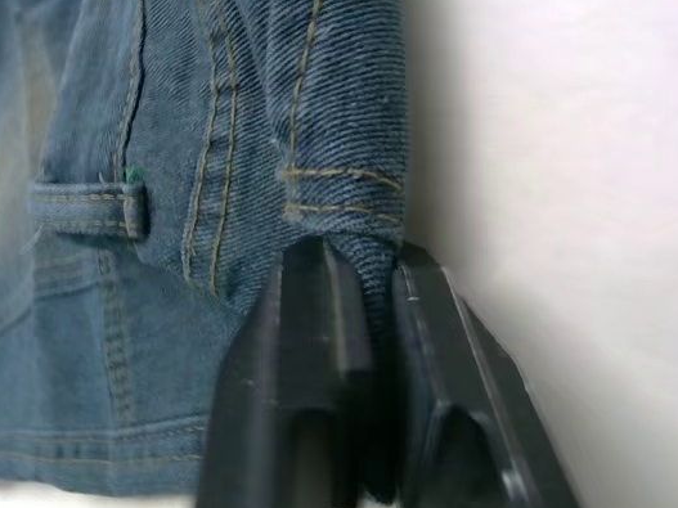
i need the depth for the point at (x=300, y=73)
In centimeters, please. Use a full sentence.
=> Measured from the camera, the point at (x=300, y=73) is 8.1 centimeters away.
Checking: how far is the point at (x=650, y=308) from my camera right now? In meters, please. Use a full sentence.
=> The estimated depth of the point at (x=650, y=308) from the camera is 0.073 meters.
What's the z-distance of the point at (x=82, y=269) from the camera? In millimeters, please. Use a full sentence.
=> The point at (x=82, y=269) appears at a camera distance of 171 millimeters.
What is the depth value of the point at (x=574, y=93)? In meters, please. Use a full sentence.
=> The depth of the point at (x=574, y=93) is 0.078 meters.
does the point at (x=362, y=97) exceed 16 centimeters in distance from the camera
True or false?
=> false
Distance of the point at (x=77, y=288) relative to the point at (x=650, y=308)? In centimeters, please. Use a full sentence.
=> The point at (x=650, y=308) and the point at (x=77, y=288) sit about 16.8 centimeters from each other.
